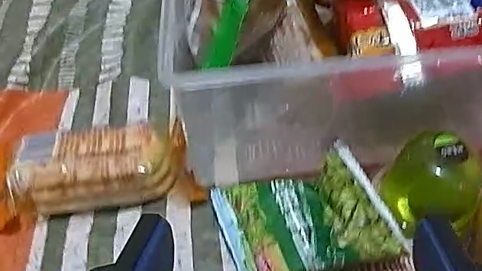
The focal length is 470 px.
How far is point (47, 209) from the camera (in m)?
0.195
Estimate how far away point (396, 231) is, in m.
0.189
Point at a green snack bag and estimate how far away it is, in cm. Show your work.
Position in the image: (288, 234)
Opposite edges: (231, 254), (375, 193)
Size in pixels = √((375 − 231)² + (254 − 193)²) = 156 px
Actual size ≈ 6.6 cm
Depth = focal length × actual size ÷ size in pixels = 470 × 6.6 ÷ 156 = 19.9 cm
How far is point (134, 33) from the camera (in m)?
0.283
